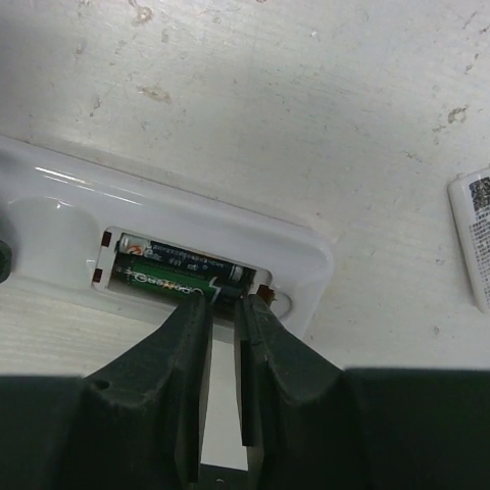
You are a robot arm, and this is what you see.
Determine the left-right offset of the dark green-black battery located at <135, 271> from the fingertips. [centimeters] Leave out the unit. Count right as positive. -2.8
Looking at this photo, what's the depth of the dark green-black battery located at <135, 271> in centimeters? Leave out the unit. 14.6
